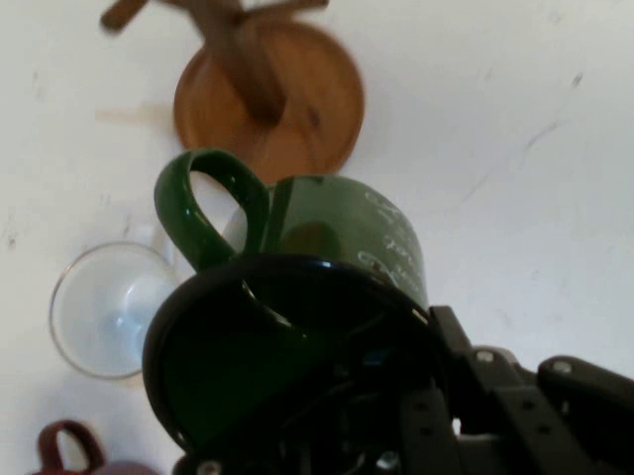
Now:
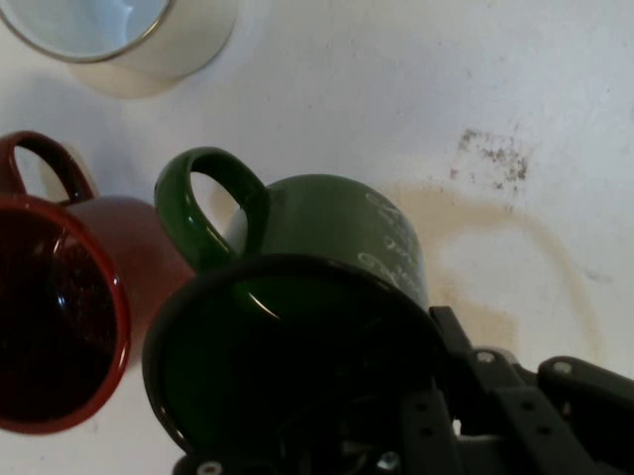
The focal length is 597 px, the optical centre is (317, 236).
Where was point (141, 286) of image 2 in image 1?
out of view
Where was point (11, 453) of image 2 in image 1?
out of view
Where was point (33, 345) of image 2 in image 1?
out of view
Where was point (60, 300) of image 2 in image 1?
out of view
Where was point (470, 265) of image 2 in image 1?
out of view
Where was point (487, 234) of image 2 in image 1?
out of view
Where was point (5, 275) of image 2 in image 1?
out of view
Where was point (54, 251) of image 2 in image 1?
out of view
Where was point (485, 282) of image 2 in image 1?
out of view
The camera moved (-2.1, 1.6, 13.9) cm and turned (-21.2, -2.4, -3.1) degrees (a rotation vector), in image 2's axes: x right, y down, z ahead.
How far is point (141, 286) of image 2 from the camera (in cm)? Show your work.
Same point in image 1: out of view, so can't triangulate
Estimated depth ≈ 25.4 cm
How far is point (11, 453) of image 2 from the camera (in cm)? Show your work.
Same point in image 1: out of view, so can't triangulate
Estimated depth ≈ 35.5 cm
